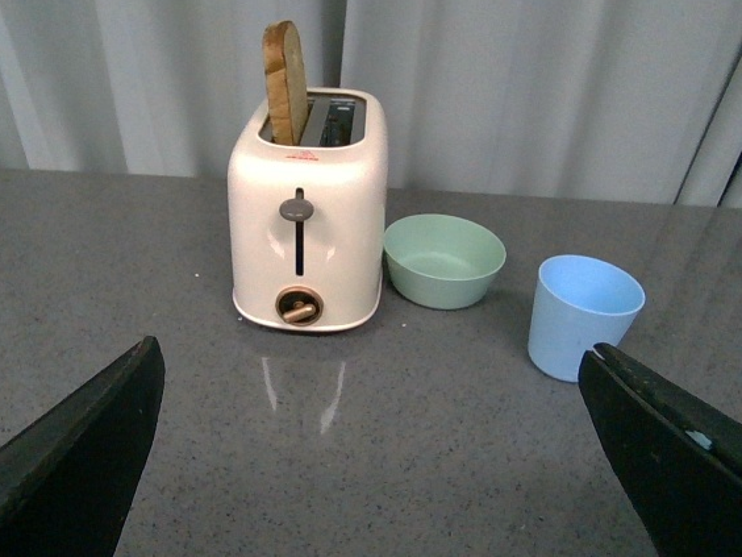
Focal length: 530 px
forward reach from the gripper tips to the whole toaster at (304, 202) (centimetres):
26
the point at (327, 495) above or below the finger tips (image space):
below
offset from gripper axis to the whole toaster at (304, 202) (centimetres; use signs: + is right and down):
(-2, 9)
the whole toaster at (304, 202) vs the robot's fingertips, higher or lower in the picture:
higher
